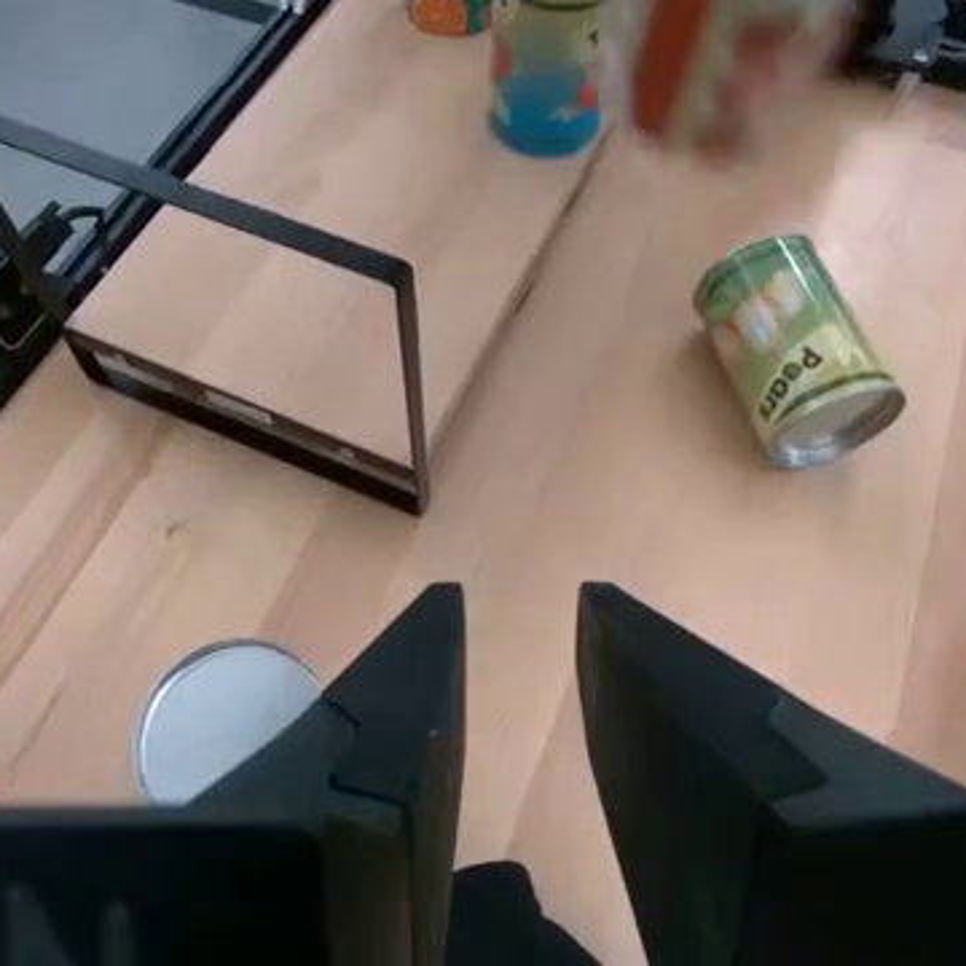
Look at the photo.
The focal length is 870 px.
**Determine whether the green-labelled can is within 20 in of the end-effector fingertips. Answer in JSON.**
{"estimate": true}

